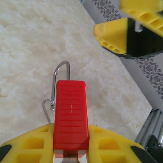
Distance from camera: which is greater, the red padlock seen at (71, 108) or the surface at (32, 77)?
The surface at (32, 77)

How far off is the surface at (104, 63) from the surface at (61, 113)? No need to be exact. Write numbers in words.
Fifty centimetres

Estimate the distance that separates the surface at (80, 43) and the red padlock seen at (71, 108). No need to be exact. Write numbers in words.
Forty-six centimetres

Which is nearest the camera out of the surface at (104, 63) and the surface at (99, 29)?
The surface at (99, 29)

